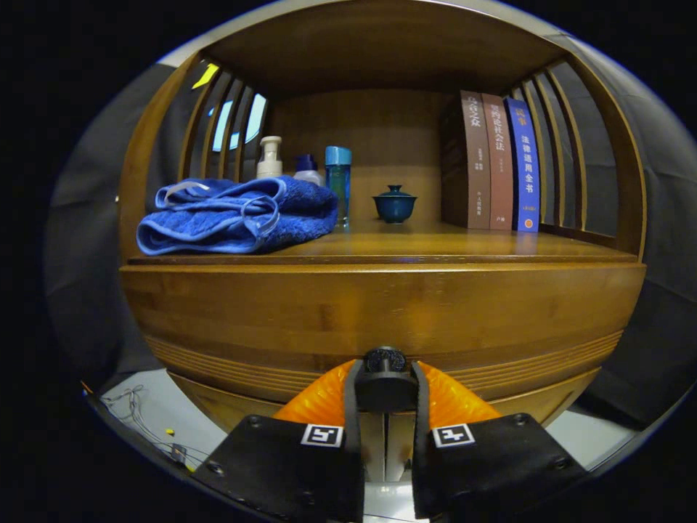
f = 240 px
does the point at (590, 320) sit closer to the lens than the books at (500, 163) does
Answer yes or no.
Yes.
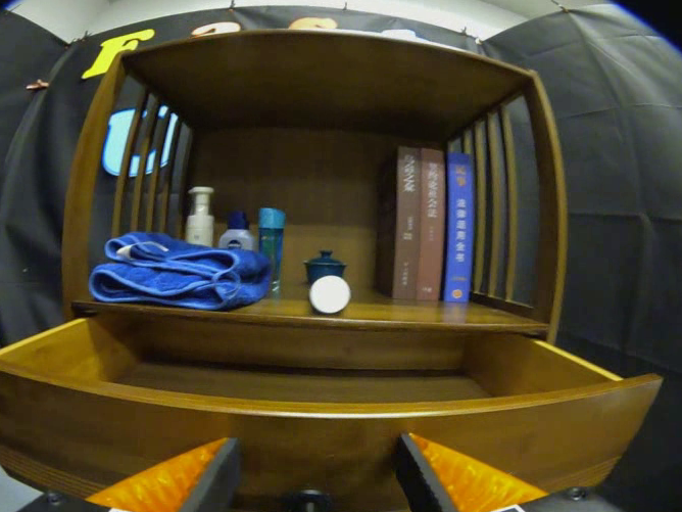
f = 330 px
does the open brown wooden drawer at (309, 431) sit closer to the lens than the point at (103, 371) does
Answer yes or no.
Yes.
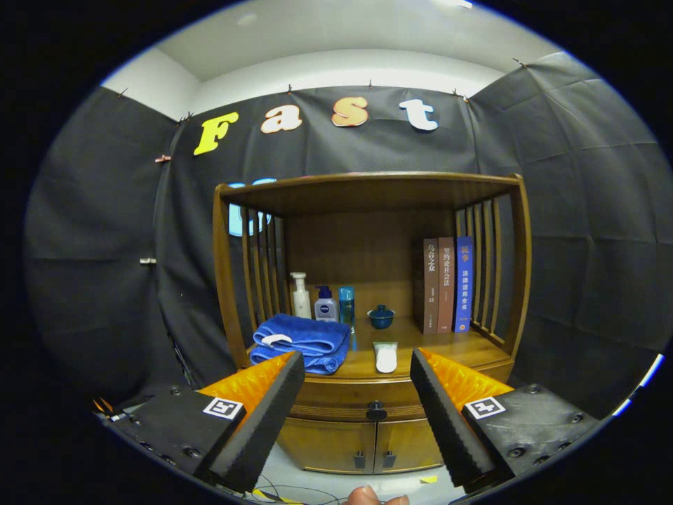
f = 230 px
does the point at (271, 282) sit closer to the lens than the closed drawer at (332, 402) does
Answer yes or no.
No.
